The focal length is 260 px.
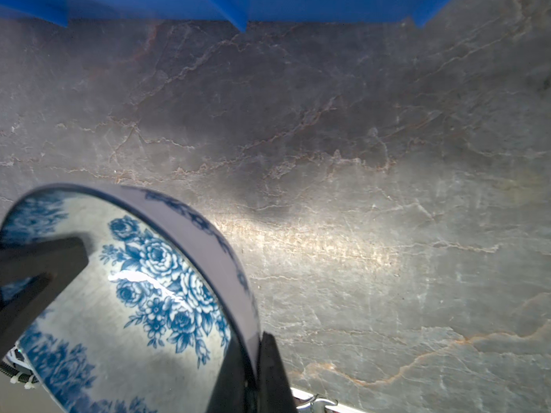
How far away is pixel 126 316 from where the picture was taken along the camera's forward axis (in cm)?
13.8

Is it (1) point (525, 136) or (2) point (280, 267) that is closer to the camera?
(1) point (525, 136)

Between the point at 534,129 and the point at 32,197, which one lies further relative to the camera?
the point at 534,129

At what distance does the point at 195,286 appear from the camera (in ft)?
0.441

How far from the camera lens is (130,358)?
13.3 cm

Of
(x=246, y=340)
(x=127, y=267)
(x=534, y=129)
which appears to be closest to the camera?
(x=246, y=340)

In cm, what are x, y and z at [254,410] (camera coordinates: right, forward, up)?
(-0.6, 7.4, -5.3)

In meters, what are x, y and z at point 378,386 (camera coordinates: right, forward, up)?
(0.082, 0.226, -0.137)

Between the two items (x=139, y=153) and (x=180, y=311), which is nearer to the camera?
(x=180, y=311)

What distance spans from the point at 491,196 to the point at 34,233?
0.787 ft

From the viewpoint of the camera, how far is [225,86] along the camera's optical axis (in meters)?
0.188

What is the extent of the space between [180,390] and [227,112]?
165mm

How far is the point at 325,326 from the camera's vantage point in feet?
0.730

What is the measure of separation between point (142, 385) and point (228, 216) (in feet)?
0.394

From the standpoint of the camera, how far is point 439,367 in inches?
8.27

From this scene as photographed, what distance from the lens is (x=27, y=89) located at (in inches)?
9.04

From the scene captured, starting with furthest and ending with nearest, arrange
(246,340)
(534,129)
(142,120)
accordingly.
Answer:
(142,120) → (534,129) → (246,340)

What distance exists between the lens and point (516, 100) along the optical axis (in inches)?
6.21

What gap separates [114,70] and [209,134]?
98 millimetres

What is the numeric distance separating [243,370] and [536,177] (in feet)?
0.623

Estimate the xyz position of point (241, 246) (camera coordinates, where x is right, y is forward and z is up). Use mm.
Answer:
(-29, 220, -31)

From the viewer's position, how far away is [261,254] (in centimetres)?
21.8

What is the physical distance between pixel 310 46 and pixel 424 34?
64 millimetres
